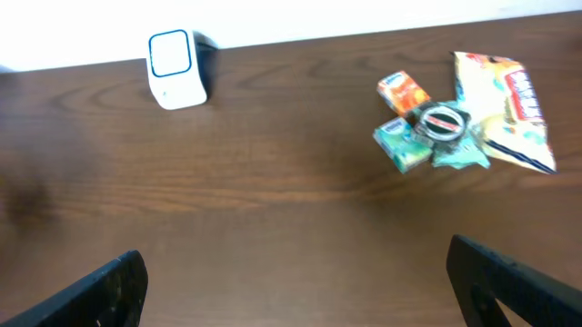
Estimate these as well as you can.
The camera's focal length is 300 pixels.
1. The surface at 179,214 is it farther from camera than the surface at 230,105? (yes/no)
No
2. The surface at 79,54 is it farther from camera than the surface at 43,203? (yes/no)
Yes
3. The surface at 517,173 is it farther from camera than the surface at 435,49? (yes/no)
No
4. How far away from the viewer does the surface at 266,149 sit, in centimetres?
49.5 centimetres
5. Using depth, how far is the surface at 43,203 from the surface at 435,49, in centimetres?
74.9 centimetres
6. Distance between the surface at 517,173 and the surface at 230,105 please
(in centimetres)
47.5 centimetres
